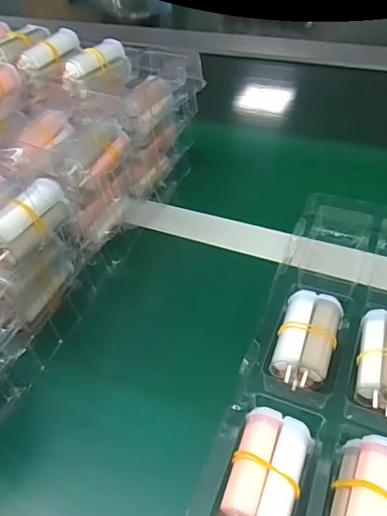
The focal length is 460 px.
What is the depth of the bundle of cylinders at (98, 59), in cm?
40.9
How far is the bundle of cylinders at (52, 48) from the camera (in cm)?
43.2
